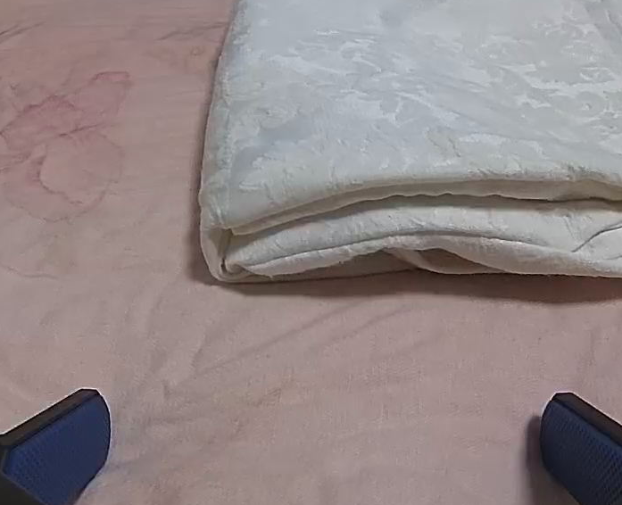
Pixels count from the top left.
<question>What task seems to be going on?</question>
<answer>Folding or handling fabric</answer>
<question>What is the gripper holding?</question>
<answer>Nothing; it's open and empty</answer>
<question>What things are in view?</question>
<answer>A folded white patterned cloth, a pink floral sheet beneath it, and two dark blue gripper fingertips.</answer>
<question>Find the distance between the surface at [599, 267] and the camera. Answer in a sentence.</question>
<answer>Along the camera's viewing axis, the surface at [599, 267] is 16.2 cm out.</answer>
<question>How far back from the lens is the surface at [74, 217]? Answer in a sentence.</question>
<answer>The picture puts the surface at [74, 217] at a depth of 19.2 cm.</answer>
<question>Next: the surface at [279, 335] or the point at [536, 128], which is closer to the camera? Answer in a sentence.</question>
<answer>Between the surface at [279, 335] and the point at [536, 128], the lens is nearest to the surface at [279, 335].</answer>
<question>How far does the camera sit from the surface at [145, 425]? Answer in a sentence.</question>
<answer>Along the camera's viewing axis, the surface at [145, 425] is 13.4 cm out.</answer>
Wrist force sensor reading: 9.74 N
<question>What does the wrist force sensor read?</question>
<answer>9.74 N</answer>
